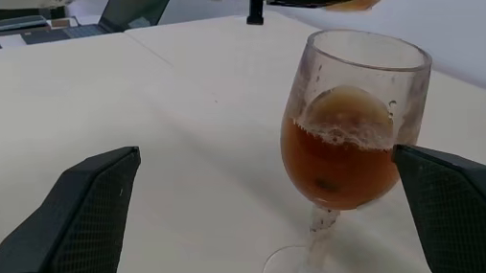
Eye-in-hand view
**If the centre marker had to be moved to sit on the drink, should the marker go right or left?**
right

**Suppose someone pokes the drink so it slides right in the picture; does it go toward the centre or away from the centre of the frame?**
away from the centre

